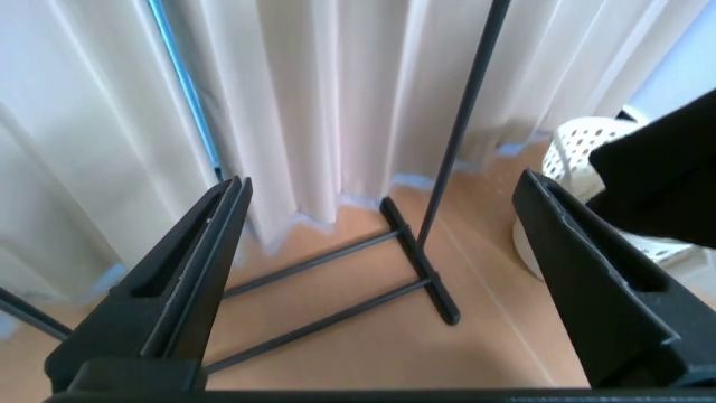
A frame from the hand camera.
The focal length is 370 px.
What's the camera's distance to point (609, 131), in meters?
Around 0.959 m.
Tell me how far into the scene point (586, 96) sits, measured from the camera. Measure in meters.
Around 1.218 m.
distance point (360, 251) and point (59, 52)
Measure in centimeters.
Around 77.3 cm.
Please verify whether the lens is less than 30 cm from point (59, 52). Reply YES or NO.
NO.
